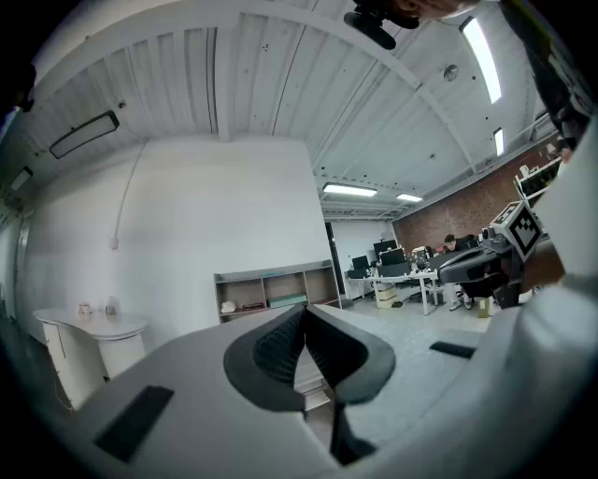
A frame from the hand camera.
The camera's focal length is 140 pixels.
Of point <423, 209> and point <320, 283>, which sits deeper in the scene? Point <423, 209>, by depth.
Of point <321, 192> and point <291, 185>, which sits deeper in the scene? Point <321, 192>, by depth.
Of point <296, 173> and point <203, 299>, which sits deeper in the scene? Point <296, 173>, by depth.
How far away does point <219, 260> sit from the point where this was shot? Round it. The camera is 95 cm from point <219, 260>.
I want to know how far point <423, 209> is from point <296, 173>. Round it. It comes to 537 cm.
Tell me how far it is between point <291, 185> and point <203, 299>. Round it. 123 cm or so.
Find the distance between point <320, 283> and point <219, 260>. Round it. About 83 cm apart.
